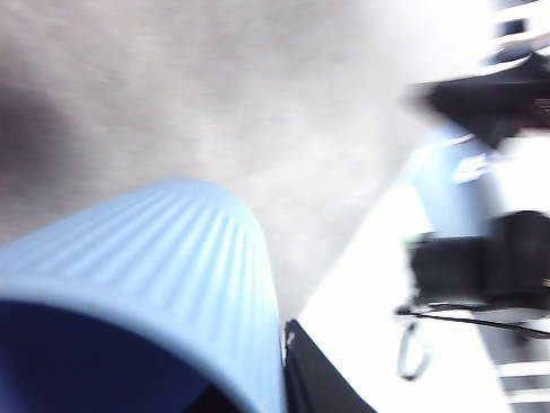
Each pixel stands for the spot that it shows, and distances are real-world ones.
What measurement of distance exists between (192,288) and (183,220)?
0.053 metres

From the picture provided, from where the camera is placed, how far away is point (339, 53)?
1.889ft

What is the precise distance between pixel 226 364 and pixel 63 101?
0.229 metres

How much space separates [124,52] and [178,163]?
7.5cm

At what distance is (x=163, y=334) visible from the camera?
0.290 feet

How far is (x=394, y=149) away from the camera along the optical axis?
659mm

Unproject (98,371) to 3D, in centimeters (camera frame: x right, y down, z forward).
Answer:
(-5.2, 4.9, 15.1)

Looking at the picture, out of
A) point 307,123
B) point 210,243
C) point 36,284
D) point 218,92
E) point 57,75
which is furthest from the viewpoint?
point 307,123

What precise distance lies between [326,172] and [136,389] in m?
0.377

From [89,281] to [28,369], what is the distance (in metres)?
0.055

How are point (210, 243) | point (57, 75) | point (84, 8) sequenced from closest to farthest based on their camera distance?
point (210, 243) → point (57, 75) → point (84, 8)

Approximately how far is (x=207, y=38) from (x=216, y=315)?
322mm

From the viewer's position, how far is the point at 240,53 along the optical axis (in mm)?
419

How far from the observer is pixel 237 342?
0.095 metres

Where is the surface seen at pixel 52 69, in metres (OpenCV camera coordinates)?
(-0.116, -0.072, 0.271)

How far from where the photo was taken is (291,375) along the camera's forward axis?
97 mm

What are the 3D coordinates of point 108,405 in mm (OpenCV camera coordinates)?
(-48, 58, 149)

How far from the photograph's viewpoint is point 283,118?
0.459m

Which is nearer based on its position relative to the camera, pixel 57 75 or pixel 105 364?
pixel 105 364

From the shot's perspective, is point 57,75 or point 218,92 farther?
point 218,92

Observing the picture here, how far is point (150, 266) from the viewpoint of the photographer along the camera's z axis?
113 millimetres

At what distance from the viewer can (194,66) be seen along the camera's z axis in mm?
369
